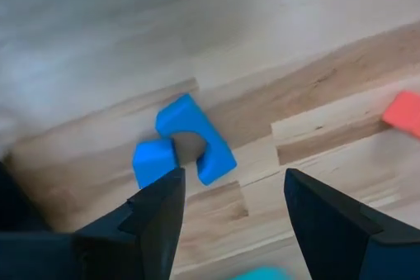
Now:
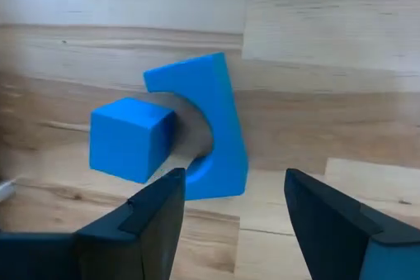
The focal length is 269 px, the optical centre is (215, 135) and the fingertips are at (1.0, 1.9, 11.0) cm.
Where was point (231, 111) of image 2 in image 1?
[207, 123]
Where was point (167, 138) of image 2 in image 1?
[175, 156]
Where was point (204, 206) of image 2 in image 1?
[214, 185]
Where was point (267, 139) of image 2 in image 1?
[234, 129]
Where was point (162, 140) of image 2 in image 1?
[175, 158]
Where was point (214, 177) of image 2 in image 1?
[215, 165]
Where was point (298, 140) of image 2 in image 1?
[251, 121]
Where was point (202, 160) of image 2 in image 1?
[203, 158]
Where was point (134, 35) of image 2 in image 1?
[130, 105]
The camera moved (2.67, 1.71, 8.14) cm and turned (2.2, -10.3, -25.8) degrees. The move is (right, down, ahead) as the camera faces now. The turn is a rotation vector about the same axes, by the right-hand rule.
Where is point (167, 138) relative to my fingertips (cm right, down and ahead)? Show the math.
In image 1: (175, 156)
Lens distortion: small
Without the rotation = (175, 156) rotated by (-2.2, 10.3, 25.8) degrees = (215, 157)
Parallax in x = 215 − 167 = 48 px
Pixels from centre = 215 − 215 = 0 px
Depth = (focal length × move right − pixels from centre × move ahead) / parallax = (269 × 2.67 − 0 × 8.14) / 48 = (718.23 − 0) / 48 = 718.23 / 48 = 15.0 cm
Right of the camera = (x − centre x) × depth / focal length = (167 − 215) × 15.0 / 269 = -2.7 cm
Down from the camera = (y − centre y) × depth / focal length = (138 − 135) × 15.0 / 269 = 0.2 cm
Offset = (right, down, depth) − fingertips = (-2.7, 0.2, 15.0) − (1.0, 1.9, 11.0) = (-3.7, -1.7, 4.0) cm
If I closed now, would that point be between the fingertips? no
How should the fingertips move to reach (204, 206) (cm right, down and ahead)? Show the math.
In image 1: (214, 185)
Lens distortion: small
Without the rotation = (214, 185) rotated by (-2.2, 10.3, 25.8) degrees = (237, 201)
Parallax in x = 237 − 204 = 33 px
Pixels from centre = 237 − 215 = 22 px
Depth = (focal length × move right − pixels from centre × move ahead) / parallax = (269 × 2.67 − 22 × 8.14) / 33 = (718.23 − 179.08) / 33 = 539.15 / 33 = 16.3 cm
Right of the camera = (x − centre x) × depth / focal length = (204 − 215) × 16.3 / 269 = -0.7 cm
Down from the camera = (y − centre y) × depth / focal length = (206 − 135) × 16.3 / 269 = 4.3 cm
Offset = (right, down, depth) − fingertips = (-0.7, 4.3, 16.3) − (1.0, 1.9, 11.0) = (-1.7, 2.4, 5.3) cm
If I closed now, would that point be between the fingertips? no
